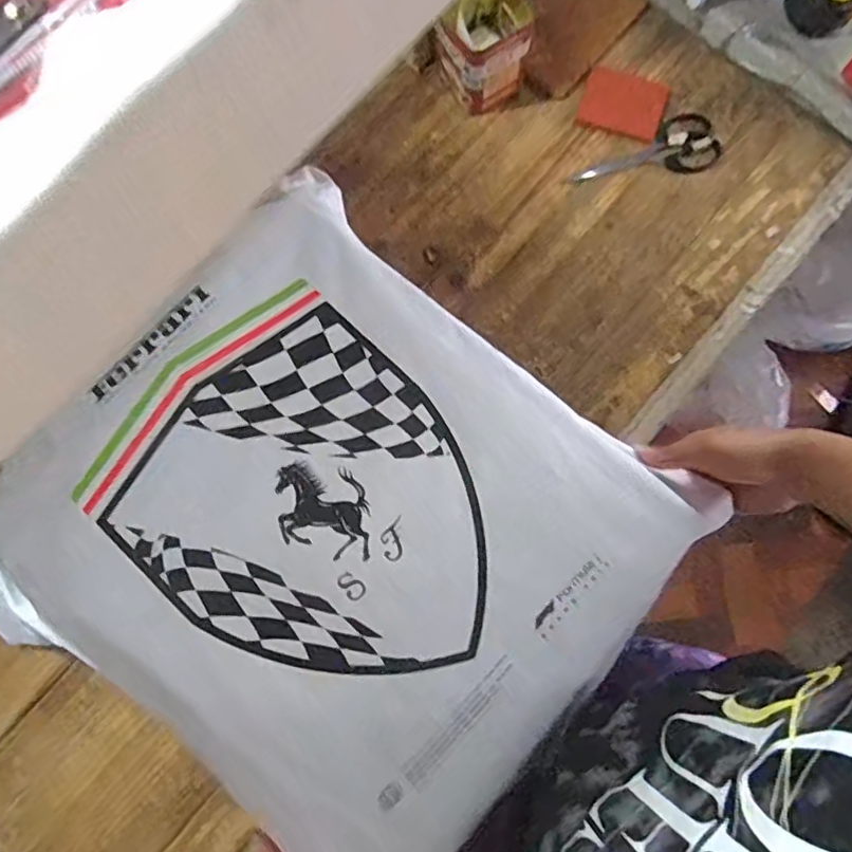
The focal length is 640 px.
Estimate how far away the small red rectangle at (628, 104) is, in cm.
73.3
